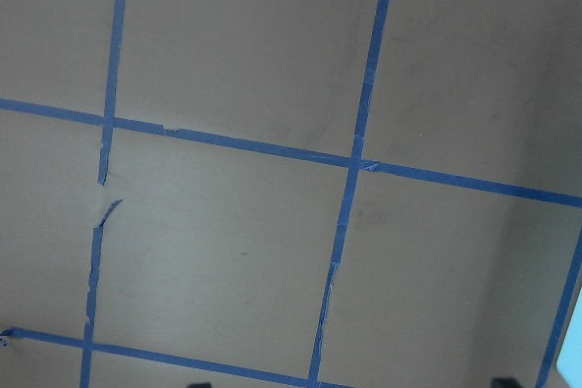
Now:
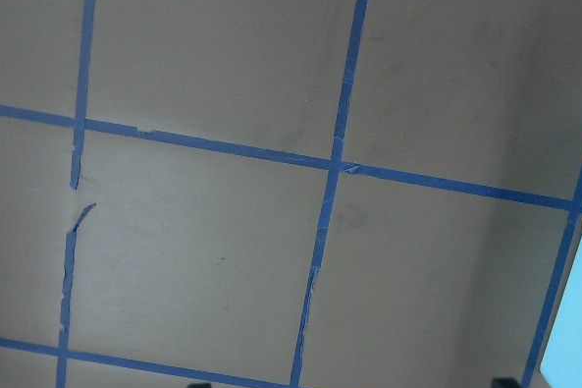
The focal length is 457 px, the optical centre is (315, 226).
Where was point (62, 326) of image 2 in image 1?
[88, 319]
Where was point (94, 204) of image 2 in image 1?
[121, 200]
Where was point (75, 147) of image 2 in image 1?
[103, 145]
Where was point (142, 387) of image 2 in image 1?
[164, 379]
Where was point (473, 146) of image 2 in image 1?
[491, 145]
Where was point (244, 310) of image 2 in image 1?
[265, 305]
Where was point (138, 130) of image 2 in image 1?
[165, 128]
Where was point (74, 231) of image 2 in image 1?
[100, 226]
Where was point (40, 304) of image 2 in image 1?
[67, 296]
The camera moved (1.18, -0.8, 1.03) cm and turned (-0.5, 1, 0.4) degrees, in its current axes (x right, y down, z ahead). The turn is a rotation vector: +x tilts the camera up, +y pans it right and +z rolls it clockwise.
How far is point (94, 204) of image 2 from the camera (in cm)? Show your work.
Match in image 1: (121, 200)
Lens distortion: small
Corrected for the turn = (121, 200) rotated by (0.5, -1, -0.4) degrees = (111, 197)
Disparity in x = 111 - 94 = 17 px
Pixels from centre = 111 - 315 = -204 px
Depth = (focal length × move right - pixels from centre × move ahead) / disparity = (457 × 1.18 - (-204) × 1.03) / 17 = (539.26 - (-210.12)) / 17 = 749.38 / 17 = 44.1 cm
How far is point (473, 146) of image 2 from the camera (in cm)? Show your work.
Match in image 1: (491, 145)
Lens distortion: small
Corrected for the turn = (491, 145) rotated by (0.5, -1, -0.4) degrees = (482, 140)
Disparity in x = 482 - 473 = 9 px, too small to triangulate
Depth by eye ≈ 43.5 cm
